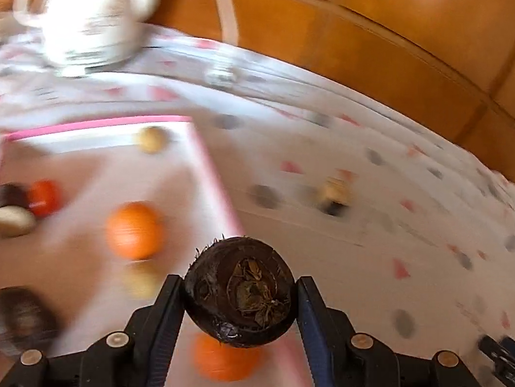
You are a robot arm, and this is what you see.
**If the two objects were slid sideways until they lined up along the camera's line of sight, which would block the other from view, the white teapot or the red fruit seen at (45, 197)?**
the red fruit

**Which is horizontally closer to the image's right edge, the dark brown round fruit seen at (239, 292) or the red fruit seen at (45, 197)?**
the dark brown round fruit

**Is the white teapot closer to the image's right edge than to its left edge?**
no

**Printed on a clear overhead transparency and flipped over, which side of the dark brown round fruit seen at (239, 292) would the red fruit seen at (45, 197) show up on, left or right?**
right

